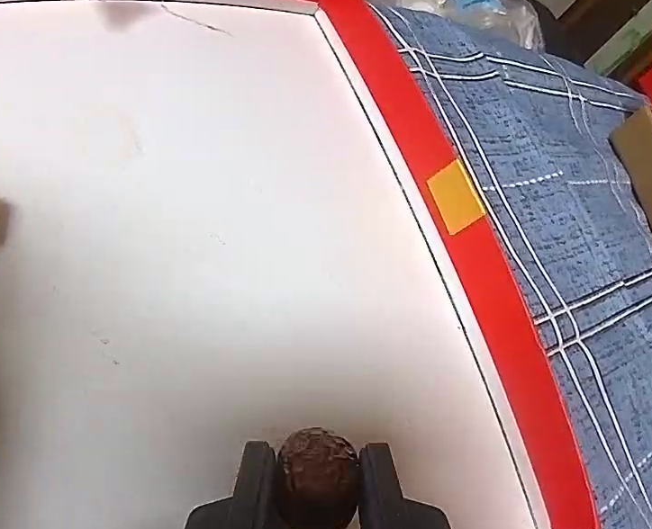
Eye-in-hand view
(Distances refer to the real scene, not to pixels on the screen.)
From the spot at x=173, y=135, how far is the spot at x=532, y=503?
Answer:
7.2 inches.
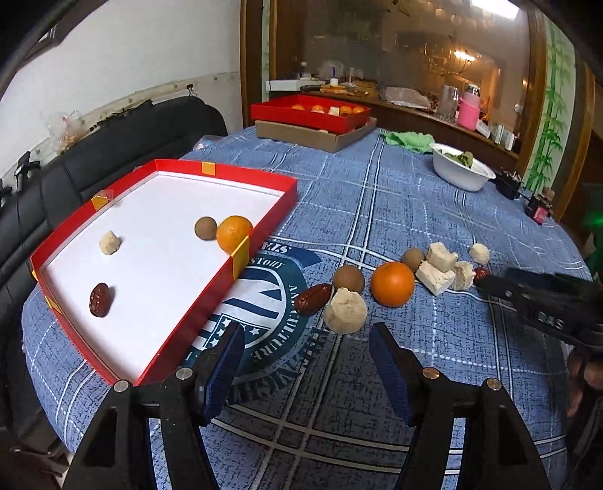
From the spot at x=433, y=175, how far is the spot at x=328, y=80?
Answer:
35.6 inches.
